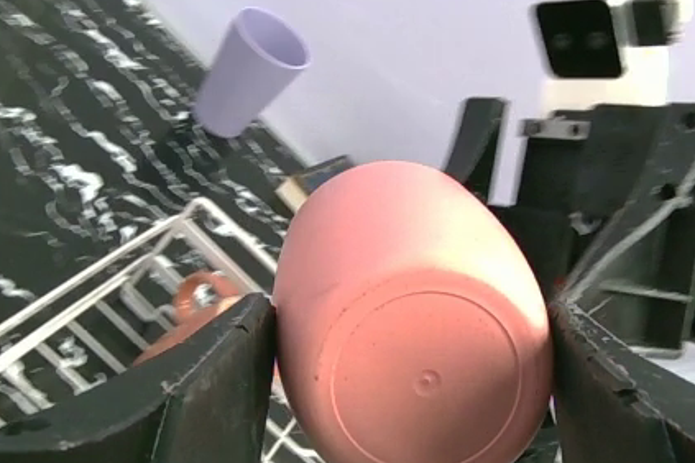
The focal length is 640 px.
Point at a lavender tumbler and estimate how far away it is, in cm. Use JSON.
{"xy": [260, 59], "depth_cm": 63.3}
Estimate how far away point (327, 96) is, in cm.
82.7
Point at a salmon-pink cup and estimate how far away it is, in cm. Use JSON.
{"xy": [416, 363], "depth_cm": 12.3}
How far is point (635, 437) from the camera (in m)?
0.09
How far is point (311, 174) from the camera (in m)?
0.75
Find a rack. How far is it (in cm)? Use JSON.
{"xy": [81, 335], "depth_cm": 47.6}
